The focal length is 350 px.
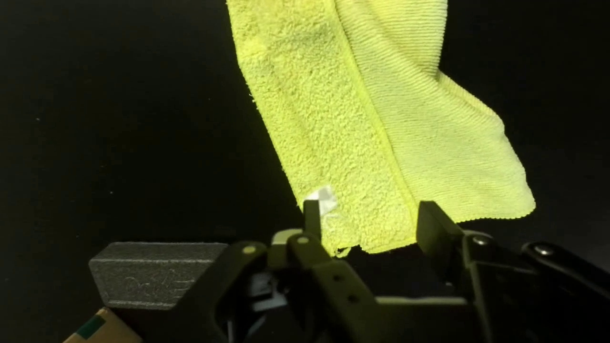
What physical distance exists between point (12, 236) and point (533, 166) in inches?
19.19

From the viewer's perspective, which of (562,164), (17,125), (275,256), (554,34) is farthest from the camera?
(17,125)

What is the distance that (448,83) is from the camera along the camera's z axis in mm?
214

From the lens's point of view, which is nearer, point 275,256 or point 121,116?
point 275,256

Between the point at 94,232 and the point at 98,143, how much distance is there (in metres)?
0.096

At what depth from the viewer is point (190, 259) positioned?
285mm

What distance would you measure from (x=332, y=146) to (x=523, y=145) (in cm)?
12.0

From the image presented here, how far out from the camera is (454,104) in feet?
0.669

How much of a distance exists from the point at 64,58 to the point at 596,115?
37.9 centimetres

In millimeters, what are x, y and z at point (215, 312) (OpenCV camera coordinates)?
(-23, 35, 89)

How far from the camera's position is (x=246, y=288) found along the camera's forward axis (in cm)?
10.6

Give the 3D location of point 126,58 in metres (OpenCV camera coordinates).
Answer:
(-0.139, -0.088, 0.269)

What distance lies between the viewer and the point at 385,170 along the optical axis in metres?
0.233

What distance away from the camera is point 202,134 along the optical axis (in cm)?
27.5

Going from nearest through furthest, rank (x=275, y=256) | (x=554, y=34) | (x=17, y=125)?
1. (x=275, y=256)
2. (x=554, y=34)
3. (x=17, y=125)

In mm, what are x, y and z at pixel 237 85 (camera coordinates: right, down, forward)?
(-50, -63, 254)

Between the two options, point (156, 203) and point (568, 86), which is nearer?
point (568, 86)

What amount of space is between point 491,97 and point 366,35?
87 millimetres

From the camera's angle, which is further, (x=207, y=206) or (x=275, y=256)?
(x=207, y=206)

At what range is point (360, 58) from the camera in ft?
0.693

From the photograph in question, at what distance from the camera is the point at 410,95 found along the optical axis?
21.0cm

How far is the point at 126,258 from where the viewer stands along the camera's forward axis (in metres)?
0.302
